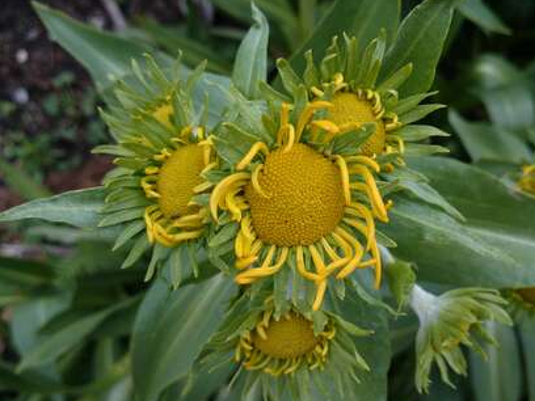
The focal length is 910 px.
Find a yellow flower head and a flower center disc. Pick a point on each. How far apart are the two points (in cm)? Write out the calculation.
Yellow flower head: at (155, 165), depth ≈ 23.2 cm
Flower center disc: at (297, 197), depth ≈ 21.3 cm
Offset in the image plane ≈ 3.7 cm
Depth offset = 23.2 - 21.3 = 1.9 cm
Distance = √(offset in the image plane² + depth offset²) = √(3.7² + 1.9²) = 4.2 cm
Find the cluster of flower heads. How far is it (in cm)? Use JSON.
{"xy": [277, 206], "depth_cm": 21.4}
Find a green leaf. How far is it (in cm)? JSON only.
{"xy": [498, 236], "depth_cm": 27.9}
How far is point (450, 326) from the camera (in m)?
0.24
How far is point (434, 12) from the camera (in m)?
0.24
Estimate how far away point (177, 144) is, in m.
0.23
